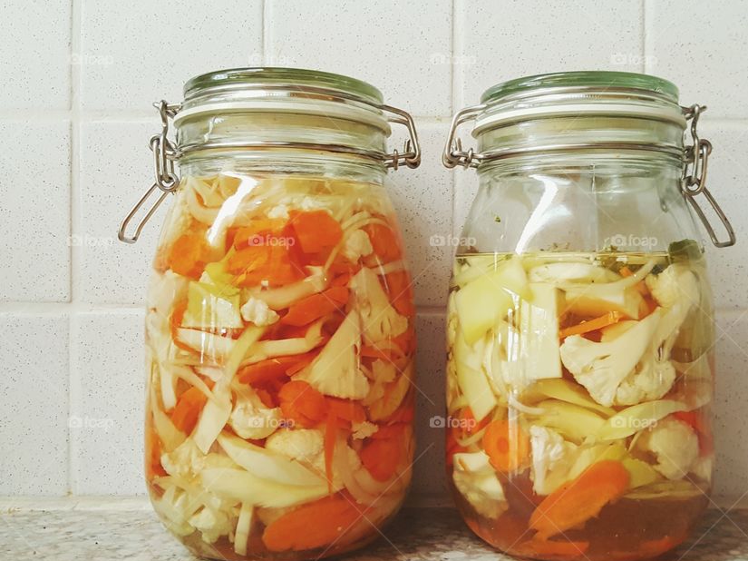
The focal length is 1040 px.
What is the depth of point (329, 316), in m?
0.476
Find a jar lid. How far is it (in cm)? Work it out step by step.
Pixel: (571, 118)
Edges: (451, 127), (684, 109)
Size in pixels = √((684 - 451)² + (127 - 109)²) = 234 px
Real size ≈ 10.9 cm
Depth = focal length × real size / size in pixels = 1040 × 10.9 / 234 = 48.4 cm
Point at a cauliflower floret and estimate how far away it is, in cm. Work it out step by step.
Pixel: (636, 347)
Edges: (591, 394), (696, 280)
Size in pixels = √((696 - 591)² + (394 - 280)²) = 155 px
Real size ≈ 6.9 cm
Depth = focal length × real size / size in pixels = 1040 × 6.9 / 155 = 46.3 cm
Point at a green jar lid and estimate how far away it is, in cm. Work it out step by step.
Pixel: (280, 82)
Edges: (189, 80), (380, 91)
Size in pixels = √((380 - 189)² + (91 - 80)²) = 191 px
Real size ≈ 8.8 cm
Depth = focal length × real size / size in pixels = 1040 × 8.8 / 191 = 47.9 cm
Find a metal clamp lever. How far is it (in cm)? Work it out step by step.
Pixel: (160, 174)
Edges: (132, 243), (176, 105)
Size in pixels = √((176 - 132)² + (243 - 105)²) = 145 px
Real size ≈ 7.2 cm
Depth = focal length × real size / size in pixels = 1040 × 7.2 / 145 = 51.6 cm
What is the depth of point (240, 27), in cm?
58.6
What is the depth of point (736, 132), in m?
0.595
